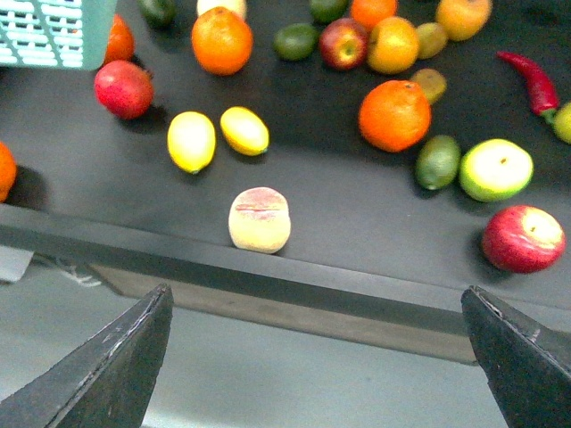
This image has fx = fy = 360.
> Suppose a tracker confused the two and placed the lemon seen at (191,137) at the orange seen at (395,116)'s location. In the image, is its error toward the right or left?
right
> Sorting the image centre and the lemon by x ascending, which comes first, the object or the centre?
the object
